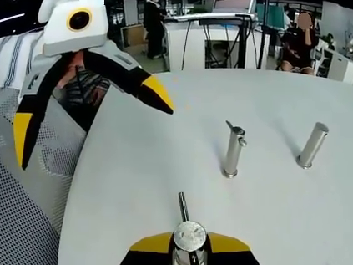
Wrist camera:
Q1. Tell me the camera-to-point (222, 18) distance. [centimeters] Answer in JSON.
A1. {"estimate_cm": 46.6}

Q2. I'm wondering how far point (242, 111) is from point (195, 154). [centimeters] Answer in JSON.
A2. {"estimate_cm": 13.7}

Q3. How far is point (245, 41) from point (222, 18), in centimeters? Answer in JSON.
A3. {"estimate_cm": 26.8}

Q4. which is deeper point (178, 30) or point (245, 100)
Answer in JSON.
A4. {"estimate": "point (178, 30)"}

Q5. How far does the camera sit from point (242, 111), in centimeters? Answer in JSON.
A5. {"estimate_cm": 30.2}

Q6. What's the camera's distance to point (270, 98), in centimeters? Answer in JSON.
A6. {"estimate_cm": 34.5}

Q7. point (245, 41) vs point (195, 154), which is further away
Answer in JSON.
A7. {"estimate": "point (245, 41)"}

